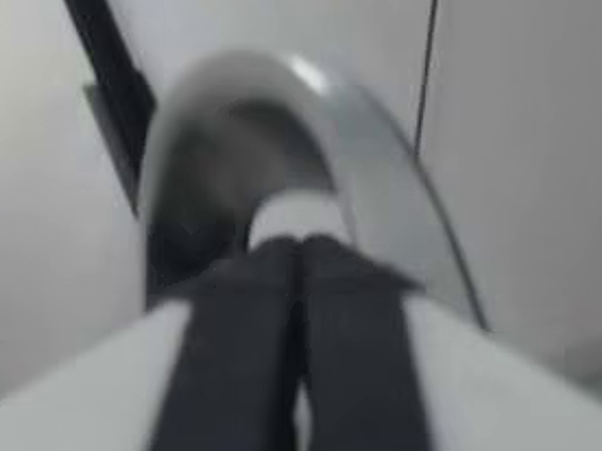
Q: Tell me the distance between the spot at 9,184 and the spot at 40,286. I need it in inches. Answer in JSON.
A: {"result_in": 2.4}
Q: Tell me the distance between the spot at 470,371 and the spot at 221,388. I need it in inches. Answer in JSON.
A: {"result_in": 0.6}
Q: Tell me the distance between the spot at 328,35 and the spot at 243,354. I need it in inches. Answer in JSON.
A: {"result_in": 19.1}
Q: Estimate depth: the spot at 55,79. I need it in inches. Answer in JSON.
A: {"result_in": 31.2}
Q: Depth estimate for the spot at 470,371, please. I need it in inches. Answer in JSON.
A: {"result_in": 3.3}
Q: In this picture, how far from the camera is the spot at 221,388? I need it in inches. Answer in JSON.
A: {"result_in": 3.3}
